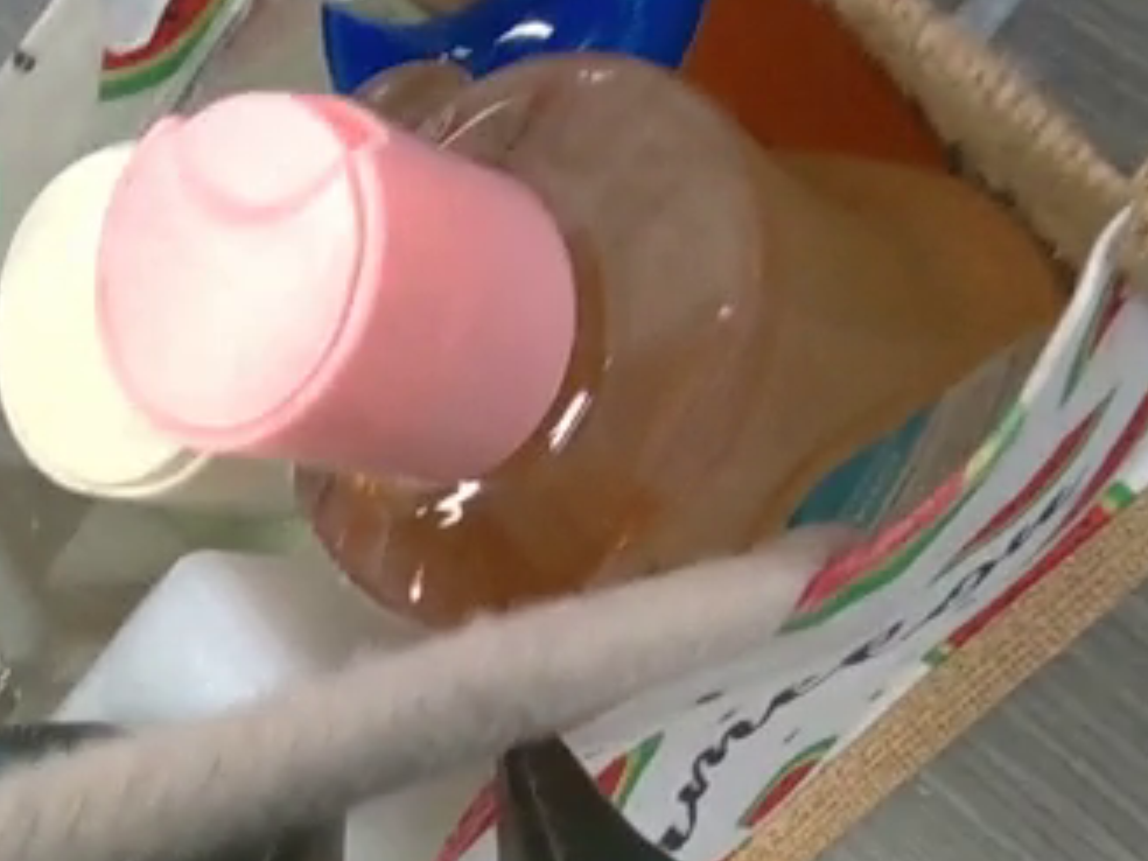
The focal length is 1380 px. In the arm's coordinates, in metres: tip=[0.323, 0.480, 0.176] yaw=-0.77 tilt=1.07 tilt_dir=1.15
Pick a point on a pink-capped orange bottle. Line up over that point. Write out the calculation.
Pink-capped orange bottle: at (337, 292)
Where the gripper would land: (831, 732)
Gap right in the picture ~ 0.025 m (measured in the arm's xy plane; from this camera angle, the point appears left of the landing spot)
Gap up in the picture ~ 0.033 m
Picture right, in the arm's axes = (cos(yaw), sin(yaw)) = (cos(-0.77), sin(-0.77)) = (0.718, -0.696)
Picture up, in the arm's axes = (-sin(yaw), cos(yaw)) = (0.696, 0.718)
Move = gap right * picture right + gap up * picture up = 0.025 * (0.718, -0.696) + 0.033 * (0.696, 0.718) = (0.041, 0.006) m
Goal = tip + move = (0.323, 0.480) + (0.041, 0.006) = (0.364, 0.486) m
Length of the move = sqrt(0.041**2 + 0.006**2) = 0.041 m
Lined up already (within 0.02 m)? 0.041 >= 0.02, so no
